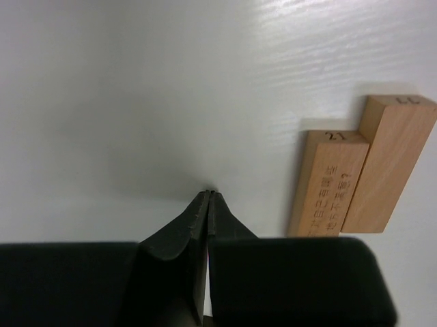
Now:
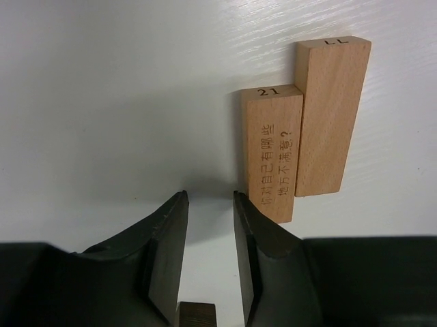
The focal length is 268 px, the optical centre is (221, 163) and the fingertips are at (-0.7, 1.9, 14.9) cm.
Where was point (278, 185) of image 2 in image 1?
[328, 220]
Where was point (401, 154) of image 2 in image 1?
out of view
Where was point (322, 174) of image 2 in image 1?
[370, 215]
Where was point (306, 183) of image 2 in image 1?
[354, 221]
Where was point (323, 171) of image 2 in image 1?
[372, 212]
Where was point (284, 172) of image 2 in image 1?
[336, 209]
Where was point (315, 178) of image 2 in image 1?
[363, 217]
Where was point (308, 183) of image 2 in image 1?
[356, 222]
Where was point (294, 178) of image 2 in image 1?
[344, 216]
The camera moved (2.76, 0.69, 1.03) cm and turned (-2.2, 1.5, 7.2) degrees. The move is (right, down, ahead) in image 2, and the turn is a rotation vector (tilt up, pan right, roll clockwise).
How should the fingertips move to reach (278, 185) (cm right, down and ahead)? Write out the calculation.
Same point in image 1: (328, 220)
Lens distortion: small
Without the rotation = (328, 220) rotated by (2.2, -1.5, -7.2) degrees = (325, 196)
Parallax in x = 325 - 278 = 47 px
Pixels from centre = 325 - 221 = 104 px
Depth = (focal length * move right - pixels from centre * move ahead) / parallax = (268 * 2.76 - 104 * 1.03) / 47 = (739.68 - 107.12) / 47 = 632.56 / 47 = 13.5 cm
Right of the camera = (x - centre x) * depth / focal length = (278 - 221) * 13.5 / 268 = 2.9 cm
Down from the camera = (y - centre y) * depth / focal length = (185 - 163) * 13.5 / 268 = 1.1 cm
Offset = (right, down, depth) - fingertips = (2.9, 1.1, 13.5) - (-0.7, 1.9, 14.9) = (3.6, -0.8, -1.4) cm
Is that point where the fingertips would close? maybe
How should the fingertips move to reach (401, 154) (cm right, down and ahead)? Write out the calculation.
Same point in image 1: out of view, so can't triangulate
Depth by eye ~ 14.9 cm
Right of the camera ~ 10.2 cm
Down from the camera ~ -0.5 cm
Offset = (right, down, depth) - fingertips = (10.2, -0.5, 14.9) - (-0.7, 1.9, 14.9) = (10.9, -2.4, 0.0) cm
Is that point where the fingertips would close? no
